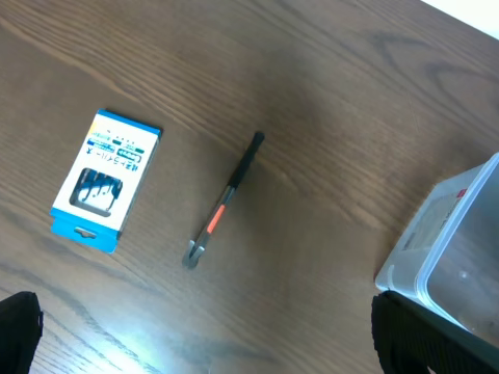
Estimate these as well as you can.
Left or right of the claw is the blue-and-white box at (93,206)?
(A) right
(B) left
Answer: (B)
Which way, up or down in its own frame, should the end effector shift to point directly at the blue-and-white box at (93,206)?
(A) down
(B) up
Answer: (A)
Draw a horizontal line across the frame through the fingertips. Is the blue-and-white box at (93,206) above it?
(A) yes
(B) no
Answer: (A)
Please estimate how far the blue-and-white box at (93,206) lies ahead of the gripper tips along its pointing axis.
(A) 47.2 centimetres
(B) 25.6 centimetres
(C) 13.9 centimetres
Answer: (B)
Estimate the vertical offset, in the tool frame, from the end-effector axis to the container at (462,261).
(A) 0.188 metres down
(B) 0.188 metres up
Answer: (A)
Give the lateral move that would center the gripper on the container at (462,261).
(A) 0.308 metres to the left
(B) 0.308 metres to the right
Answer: (B)
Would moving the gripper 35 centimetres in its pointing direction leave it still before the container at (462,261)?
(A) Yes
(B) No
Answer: (B)
